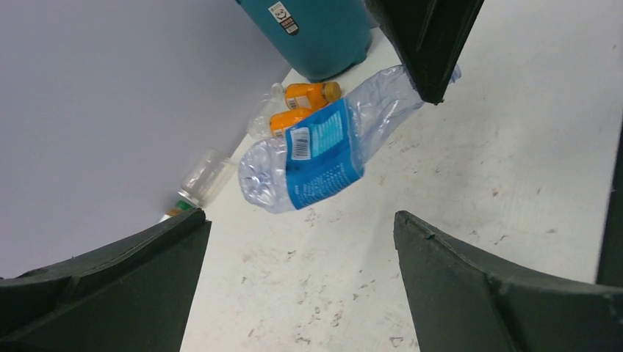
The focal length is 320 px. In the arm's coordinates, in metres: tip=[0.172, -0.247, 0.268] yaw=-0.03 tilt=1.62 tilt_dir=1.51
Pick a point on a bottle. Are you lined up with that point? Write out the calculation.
Bottle: at (299, 166)
Going straight down, the gripper lands at: (439, 351)
Gap right in the picture ≈ -0.038 m
Gap up in the picture ≈ 0.100 m
Picture right, in the arm's axes = (cos(yaw), sin(yaw)) = (cos(-0.03), sin(-0.03)) = (1.000, -0.030)
Picture up, in the arm's axes = (-sin(yaw), cos(yaw)) = (0.030, 1.000)
Move = gap right × picture right + gap up × picture up = -0.038 × (1.000, -0.030) + 0.100 × (0.030, 1.000) = (-0.035, 0.101) m
Target = tip + move = (0.172, -0.247) + (-0.035, 0.101) = (0.137, -0.146) m
Length of the move = √((-0.035)² + 0.101²) = 0.107 m
Lined up (within 0.02 m)? 0.107 ≥ 0.02, so no
